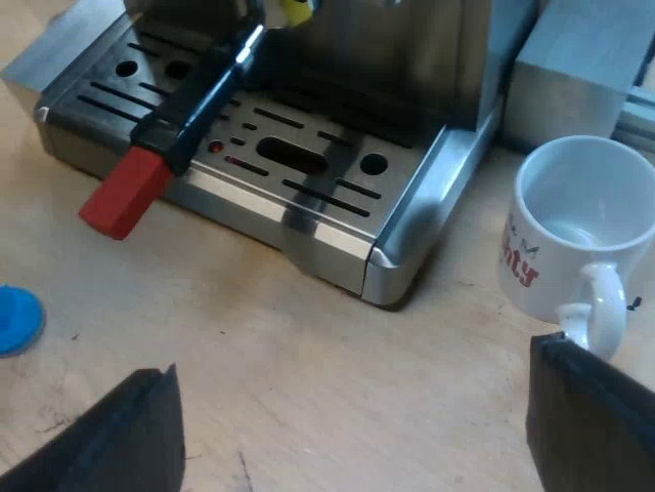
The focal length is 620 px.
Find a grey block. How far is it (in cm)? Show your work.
Pixel: (573, 72)
Opposite edges: (523, 47), (628, 92)
Size in the image = sqrt((628 - 523)^2 + (92 - 47)^2) = 114 px
Actual size: about 7.6 cm
Depth = focal length * actual size / size in the image = 620 * 7.6 / 114 = 41.3 cm
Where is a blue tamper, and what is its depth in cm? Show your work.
Pixel: (16, 318)
Opposite edges: (23, 288), (23, 352)
Size in the image = 352 - 288 = 64 px
Actual size: about 4.6 cm
Depth = focal length * actual size / size in the image = 620 * 4.6 / 64 = 44.6 cm
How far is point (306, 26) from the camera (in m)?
0.44
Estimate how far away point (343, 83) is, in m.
0.47
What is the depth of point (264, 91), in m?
0.47
